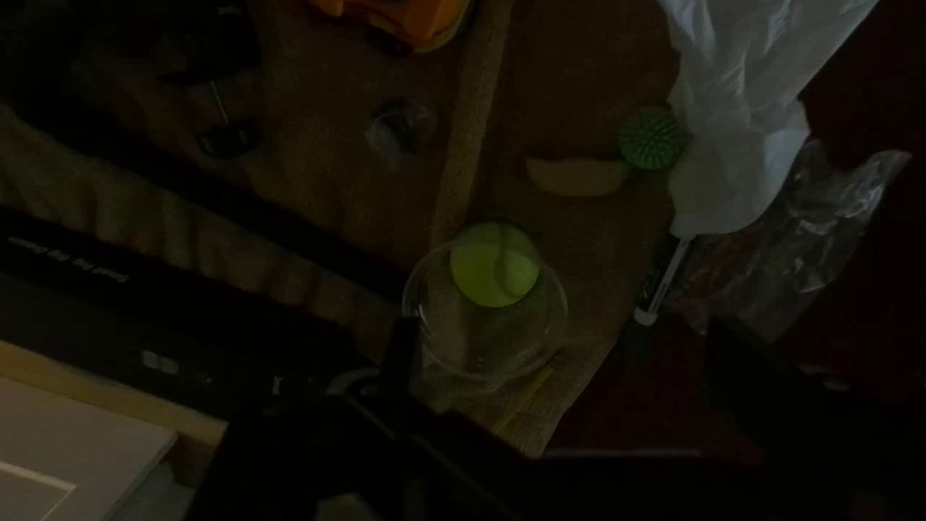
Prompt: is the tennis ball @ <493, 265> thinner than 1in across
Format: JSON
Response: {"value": false}

